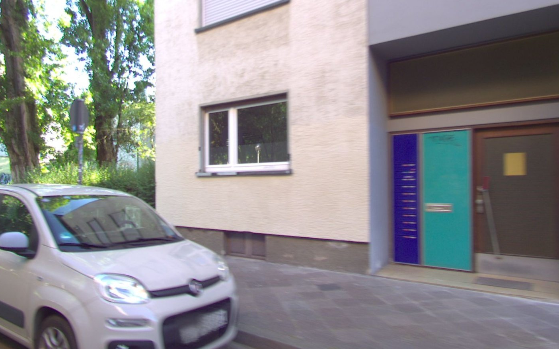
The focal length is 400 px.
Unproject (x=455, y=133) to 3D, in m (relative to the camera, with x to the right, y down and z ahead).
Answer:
(2.53, -0.58, 6.05)

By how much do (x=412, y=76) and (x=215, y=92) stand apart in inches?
134

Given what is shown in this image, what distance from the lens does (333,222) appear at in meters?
6.10

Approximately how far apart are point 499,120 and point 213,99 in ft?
15.1

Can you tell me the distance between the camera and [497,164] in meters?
5.86

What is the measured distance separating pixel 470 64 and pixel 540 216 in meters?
2.21

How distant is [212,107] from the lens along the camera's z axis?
7597 millimetres

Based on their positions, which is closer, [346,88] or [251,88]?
[346,88]

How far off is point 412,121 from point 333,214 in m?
1.86

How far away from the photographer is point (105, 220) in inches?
178

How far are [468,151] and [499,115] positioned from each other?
60 cm

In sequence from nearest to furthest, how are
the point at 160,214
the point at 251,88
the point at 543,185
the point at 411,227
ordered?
the point at 160,214, the point at 543,185, the point at 411,227, the point at 251,88

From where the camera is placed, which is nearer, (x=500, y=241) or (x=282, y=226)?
(x=500, y=241)

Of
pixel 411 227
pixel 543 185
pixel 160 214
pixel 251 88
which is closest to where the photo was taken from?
pixel 160 214

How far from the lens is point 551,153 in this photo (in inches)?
217

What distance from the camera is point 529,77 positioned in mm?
5597

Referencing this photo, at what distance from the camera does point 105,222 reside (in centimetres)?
452

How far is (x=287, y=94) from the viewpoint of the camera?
264 inches

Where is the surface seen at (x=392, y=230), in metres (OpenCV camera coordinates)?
(1.76, 0.86, 6.49)

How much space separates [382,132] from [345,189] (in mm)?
1097

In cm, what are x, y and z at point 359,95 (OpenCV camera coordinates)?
(113, -111, 589)

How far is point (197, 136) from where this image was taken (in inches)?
300

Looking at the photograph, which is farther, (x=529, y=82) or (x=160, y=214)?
(x=529, y=82)
